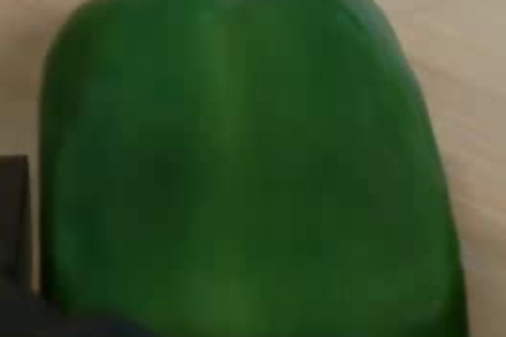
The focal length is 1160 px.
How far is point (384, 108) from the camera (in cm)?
17.5
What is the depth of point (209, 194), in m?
0.169
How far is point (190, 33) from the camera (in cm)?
18.2
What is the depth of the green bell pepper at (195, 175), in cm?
17.6
